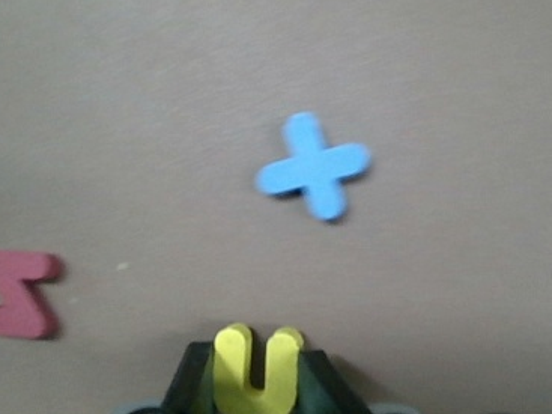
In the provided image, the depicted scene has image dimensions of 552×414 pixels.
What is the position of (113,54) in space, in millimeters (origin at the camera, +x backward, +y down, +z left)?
(-180, -47, 50)

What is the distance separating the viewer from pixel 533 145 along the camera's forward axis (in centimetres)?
15.8

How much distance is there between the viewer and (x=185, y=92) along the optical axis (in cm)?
17.5

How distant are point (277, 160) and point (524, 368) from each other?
8.8 centimetres

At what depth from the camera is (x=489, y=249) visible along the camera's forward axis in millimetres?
159

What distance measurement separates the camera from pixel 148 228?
17.5cm

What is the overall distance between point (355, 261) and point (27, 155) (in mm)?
105

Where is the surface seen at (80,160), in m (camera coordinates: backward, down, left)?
(-0.179, -0.014, 0.059)

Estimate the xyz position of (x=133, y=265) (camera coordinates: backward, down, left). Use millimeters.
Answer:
(-175, 17, 42)

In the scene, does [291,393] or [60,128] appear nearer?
[291,393]

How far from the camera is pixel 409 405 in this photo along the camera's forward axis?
0.161 m

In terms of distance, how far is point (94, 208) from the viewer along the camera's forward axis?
178 mm

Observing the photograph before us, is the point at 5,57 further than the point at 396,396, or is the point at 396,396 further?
the point at 5,57

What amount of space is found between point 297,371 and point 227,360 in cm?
1.8

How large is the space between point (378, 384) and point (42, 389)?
0.322ft

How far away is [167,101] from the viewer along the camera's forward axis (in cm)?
17.6

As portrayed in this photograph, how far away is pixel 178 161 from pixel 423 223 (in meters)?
0.074

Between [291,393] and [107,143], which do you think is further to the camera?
[107,143]

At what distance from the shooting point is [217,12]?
0.575ft

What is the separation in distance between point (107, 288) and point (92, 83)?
2.46 inches

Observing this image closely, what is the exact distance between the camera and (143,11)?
0.179 m
